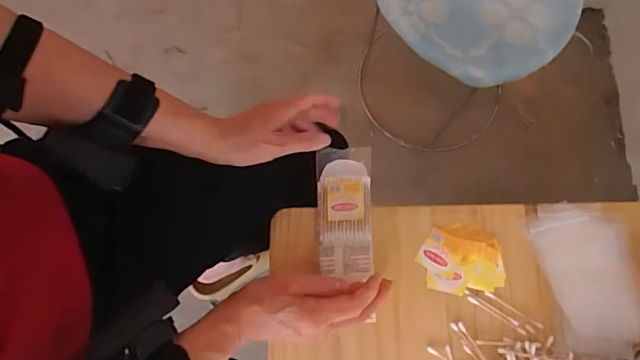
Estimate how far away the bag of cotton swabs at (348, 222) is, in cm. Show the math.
Edges: (348, 148), (351, 281)
Real span ≈ 14.7 cm
Span in pixels = sqrt((351 - 348)^2 + (281 - 148)^2) = 133 px
Focal length ≈ 450 px
Distance from the camera = focal length * real span / span in pixels = 450 * 14.7 / 133 = 49.7 cm
